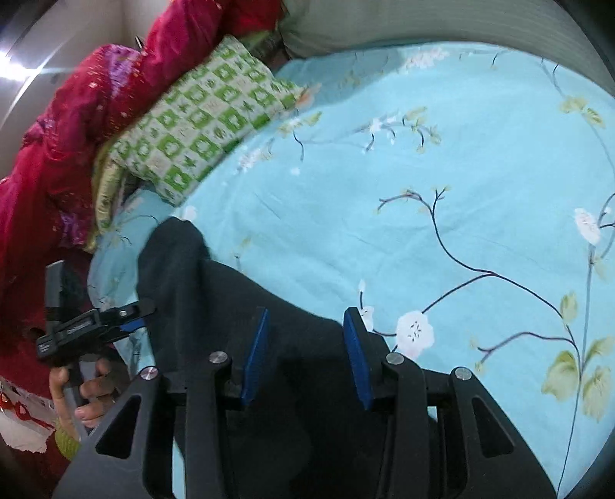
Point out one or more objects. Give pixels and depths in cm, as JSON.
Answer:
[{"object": "pants", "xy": [215, 291], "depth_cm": 18.7}]

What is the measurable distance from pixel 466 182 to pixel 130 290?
1.575 ft

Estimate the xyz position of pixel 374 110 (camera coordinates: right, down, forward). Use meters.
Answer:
(0.085, -0.175, 0.245)

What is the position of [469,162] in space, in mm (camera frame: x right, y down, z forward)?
(136, -75, 152)

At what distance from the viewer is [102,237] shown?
0.38 m

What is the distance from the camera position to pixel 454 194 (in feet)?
0.49

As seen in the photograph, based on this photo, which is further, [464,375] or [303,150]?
[303,150]

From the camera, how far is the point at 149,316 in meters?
0.20

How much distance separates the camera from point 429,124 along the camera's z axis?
0.19 m

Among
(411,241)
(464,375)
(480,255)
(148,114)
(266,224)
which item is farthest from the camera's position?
(148,114)

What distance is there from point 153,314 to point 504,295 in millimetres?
295

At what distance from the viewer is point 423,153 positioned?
0.596ft

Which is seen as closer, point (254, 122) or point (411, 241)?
point (411, 241)

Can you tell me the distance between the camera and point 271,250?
22.1 centimetres

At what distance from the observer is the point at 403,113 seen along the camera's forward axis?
217 mm

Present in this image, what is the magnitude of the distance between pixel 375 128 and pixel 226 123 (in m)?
0.27

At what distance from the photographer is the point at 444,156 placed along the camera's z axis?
0.551ft

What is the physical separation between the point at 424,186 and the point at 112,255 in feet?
1.66
